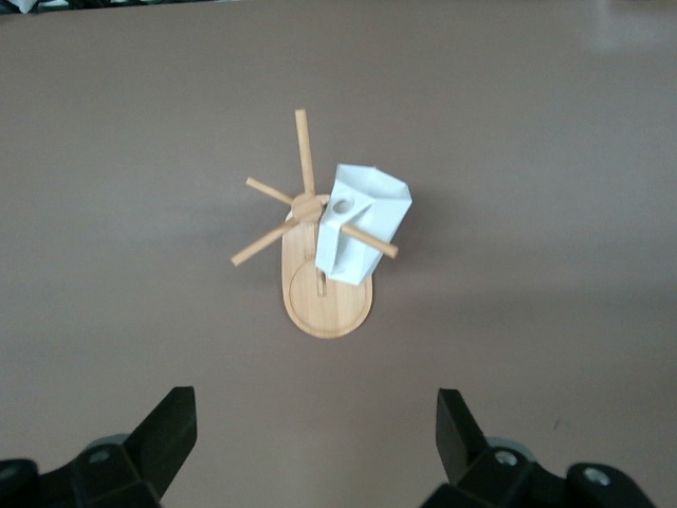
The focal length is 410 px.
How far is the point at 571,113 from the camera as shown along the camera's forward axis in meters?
0.615

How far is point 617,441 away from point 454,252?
16.00 inches

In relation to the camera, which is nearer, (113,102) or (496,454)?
(496,454)

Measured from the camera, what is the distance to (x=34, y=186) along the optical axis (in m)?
0.633

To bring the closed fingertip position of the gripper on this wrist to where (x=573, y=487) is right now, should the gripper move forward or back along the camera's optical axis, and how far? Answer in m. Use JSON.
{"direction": "back", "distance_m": 0.069}

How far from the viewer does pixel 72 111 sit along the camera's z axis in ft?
2.043

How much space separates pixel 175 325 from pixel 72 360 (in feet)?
0.587

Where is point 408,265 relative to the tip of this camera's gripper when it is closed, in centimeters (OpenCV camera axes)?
(11.4, -5.2, 47.2)

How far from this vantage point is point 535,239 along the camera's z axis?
630 millimetres

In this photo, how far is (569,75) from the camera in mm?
610

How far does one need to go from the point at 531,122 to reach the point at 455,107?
118mm

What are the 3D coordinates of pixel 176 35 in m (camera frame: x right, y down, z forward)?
(-0.249, -0.336, 0.612)

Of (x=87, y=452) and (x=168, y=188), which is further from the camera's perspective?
(x=168, y=188)

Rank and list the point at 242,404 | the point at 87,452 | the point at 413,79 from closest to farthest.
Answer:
the point at 87,452, the point at 413,79, the point at 242,404

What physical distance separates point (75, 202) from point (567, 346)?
2.637ft

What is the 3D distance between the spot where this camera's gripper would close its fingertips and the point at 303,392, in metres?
0.515

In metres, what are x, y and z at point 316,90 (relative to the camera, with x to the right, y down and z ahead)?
(-0.038, -0.253, 0.616)

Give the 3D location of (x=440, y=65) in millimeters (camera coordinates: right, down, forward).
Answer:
(148, -290, 612)

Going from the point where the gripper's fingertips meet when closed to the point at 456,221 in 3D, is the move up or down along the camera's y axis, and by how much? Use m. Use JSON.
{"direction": "up", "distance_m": 0.119}

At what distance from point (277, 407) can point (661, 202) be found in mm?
678

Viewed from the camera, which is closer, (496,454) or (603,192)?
(496,454)

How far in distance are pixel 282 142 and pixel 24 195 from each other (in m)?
0.412

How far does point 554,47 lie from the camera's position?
1.993 feet

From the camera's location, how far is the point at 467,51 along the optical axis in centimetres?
61.0

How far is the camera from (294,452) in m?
0.662

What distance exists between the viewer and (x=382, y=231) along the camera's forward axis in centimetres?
41.1

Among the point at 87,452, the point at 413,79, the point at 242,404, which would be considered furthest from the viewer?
the point at 242,404
